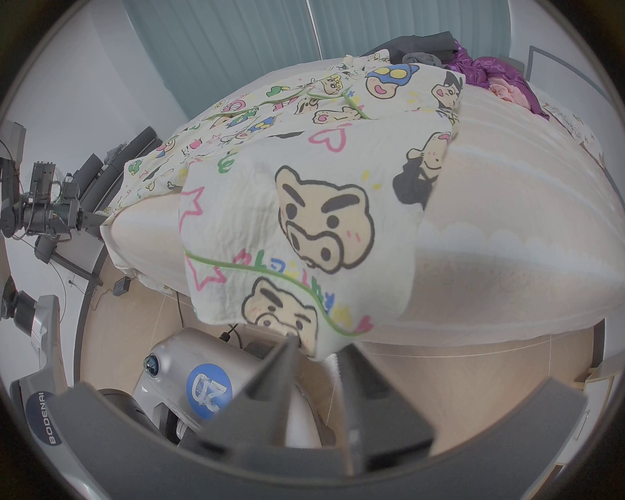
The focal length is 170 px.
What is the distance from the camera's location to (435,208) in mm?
70

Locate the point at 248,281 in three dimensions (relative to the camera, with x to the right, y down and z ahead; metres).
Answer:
(-0.034, 0.016, 0.085)

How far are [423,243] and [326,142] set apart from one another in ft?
0.240

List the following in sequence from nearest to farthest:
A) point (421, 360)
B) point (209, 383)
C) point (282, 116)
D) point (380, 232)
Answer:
point (380, 232) → point (282, 116) → point (209, 383) → point (421, 360)

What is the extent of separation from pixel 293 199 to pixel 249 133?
0.445 feet

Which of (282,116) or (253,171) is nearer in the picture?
(253,171)

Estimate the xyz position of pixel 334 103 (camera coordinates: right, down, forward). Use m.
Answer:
(0.023, -0.150, 0.136)

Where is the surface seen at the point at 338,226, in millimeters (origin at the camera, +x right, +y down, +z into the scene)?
(11, -10, 68)

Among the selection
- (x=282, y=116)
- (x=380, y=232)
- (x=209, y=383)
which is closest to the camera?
(x=380, y=232)

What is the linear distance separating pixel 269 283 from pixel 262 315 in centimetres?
2.0

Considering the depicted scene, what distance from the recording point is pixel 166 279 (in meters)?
0.194

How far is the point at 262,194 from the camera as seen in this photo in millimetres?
79

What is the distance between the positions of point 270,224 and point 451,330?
14.7 centimetres

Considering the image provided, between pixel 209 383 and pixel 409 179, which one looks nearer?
pixel 409 179

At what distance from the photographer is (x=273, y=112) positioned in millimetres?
174

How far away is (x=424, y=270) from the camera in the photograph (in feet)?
0.239

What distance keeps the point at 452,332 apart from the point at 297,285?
12.5 cm

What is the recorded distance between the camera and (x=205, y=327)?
1.678ft

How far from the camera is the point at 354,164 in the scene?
0.074 meters

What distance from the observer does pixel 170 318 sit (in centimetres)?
55.4

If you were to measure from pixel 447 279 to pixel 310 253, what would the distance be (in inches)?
2.81

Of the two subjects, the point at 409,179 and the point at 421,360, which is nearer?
the point at 409,179

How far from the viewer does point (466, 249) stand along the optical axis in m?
0.065
